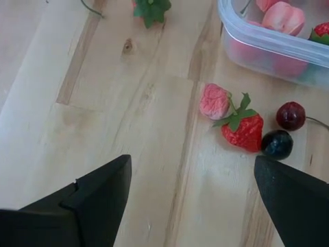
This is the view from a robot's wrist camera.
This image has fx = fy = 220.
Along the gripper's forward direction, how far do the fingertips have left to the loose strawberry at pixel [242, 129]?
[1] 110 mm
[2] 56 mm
2
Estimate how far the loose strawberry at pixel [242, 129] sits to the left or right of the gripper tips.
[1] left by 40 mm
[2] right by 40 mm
2
